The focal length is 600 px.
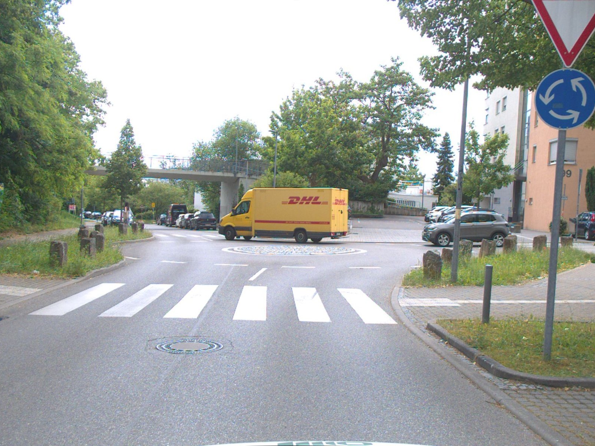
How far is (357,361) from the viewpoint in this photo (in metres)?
6.52

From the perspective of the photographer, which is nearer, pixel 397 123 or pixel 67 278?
pixel 67 278

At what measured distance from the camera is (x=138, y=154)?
40009mm

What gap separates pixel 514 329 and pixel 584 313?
293 cm

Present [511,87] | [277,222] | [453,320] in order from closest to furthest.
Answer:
1. [511,87]
2. [453,320]
3. [277,222]

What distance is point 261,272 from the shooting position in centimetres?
1547

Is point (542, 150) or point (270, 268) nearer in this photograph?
point (270, 268)

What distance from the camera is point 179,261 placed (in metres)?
18.5

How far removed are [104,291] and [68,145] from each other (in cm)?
808

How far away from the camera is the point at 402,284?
43.5 ft

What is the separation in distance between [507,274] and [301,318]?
7.34m

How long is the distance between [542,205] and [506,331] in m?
41.4

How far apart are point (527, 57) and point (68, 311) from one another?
748 cm

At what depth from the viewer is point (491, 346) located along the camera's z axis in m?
6.80

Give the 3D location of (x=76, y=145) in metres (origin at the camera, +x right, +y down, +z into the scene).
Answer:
(-6.53, -2.18, 17.66)

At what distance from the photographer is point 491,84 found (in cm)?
871

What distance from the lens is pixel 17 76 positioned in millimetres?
14286

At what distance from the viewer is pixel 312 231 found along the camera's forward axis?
98.3ft

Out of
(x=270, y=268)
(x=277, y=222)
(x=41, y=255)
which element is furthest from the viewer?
(x=277, y=222)

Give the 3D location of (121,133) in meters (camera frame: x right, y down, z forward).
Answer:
(-11.82, -5.68, 40.06)

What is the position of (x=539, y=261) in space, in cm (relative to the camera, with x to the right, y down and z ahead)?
(711, 108, 1770)

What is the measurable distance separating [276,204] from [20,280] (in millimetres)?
19723

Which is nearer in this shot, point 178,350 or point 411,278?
point 178,350
